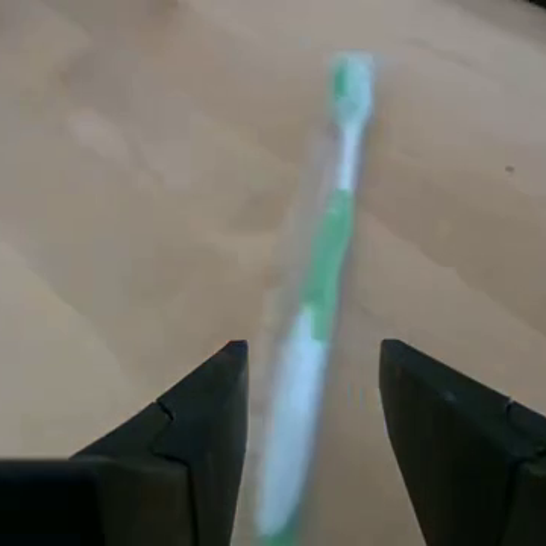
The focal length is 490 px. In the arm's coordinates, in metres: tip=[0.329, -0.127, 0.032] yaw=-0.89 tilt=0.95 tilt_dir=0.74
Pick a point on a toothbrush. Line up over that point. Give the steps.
Toothbrush: at (301, 366)
Going straight down, the gripper lands at: (312, 413)
Offset right in the picture ≈ -0.003 m
Offset up in the picture ≈ 0.014 m
Picture right, in the arm's axes = (cos(yaw), sin(yaw)) = (cos(-0.89), sin(-0.89)) = (0.629, -0.777)
Picture up, in the arm's axes = (-sin(yaw), cos(yaw)) = (0.777, 0.629)
Move = offset right · picture right + offset up · picture up = -0.003 · (0.629, -0.777) + 0.014 · (0.777, 0.629) = (0.009, 0.011) m
Target = tip + move = (0.329, -0.127) + (0.009, 0.011) = (0.338, -0.116) m
Distance to move = √(0.009² + 0.011²) = 0.014 m
Lined up before the move (within 0.02 m)? 0.014 < 0.02, so yes
